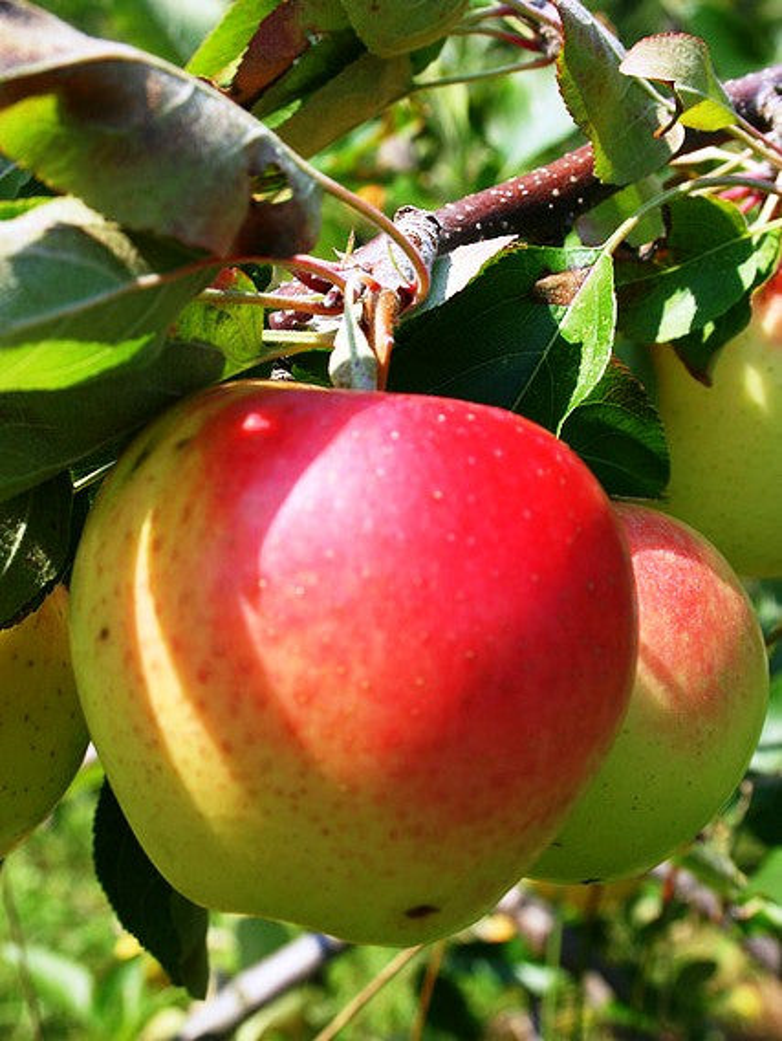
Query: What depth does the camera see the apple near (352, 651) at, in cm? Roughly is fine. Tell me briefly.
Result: Estimated at 27 centimeters.
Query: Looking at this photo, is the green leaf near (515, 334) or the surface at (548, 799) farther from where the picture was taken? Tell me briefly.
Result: The green leaf near (515, 334).
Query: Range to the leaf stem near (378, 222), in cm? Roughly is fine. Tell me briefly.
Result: Maybe 30 centimeters.
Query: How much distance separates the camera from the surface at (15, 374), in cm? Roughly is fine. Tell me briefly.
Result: Approximately 28 centimeters.
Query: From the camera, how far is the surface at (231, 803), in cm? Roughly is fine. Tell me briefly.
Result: Maybe 27 centimeters.
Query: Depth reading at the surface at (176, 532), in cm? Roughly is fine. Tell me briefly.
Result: Looks like 28 centimeters.
